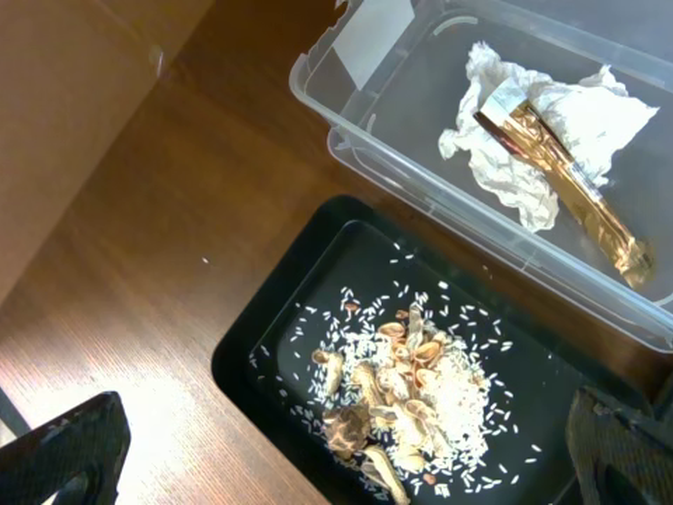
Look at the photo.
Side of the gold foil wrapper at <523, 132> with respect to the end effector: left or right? right
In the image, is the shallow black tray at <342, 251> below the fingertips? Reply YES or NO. NO
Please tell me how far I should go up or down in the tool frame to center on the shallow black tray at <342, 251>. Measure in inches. down 4.0in
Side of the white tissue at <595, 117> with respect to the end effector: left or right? right
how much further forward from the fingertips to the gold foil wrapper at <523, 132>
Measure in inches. 10.2in
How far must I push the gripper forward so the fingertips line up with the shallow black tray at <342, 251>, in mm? 287mm
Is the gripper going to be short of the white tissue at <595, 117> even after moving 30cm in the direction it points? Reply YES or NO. NO
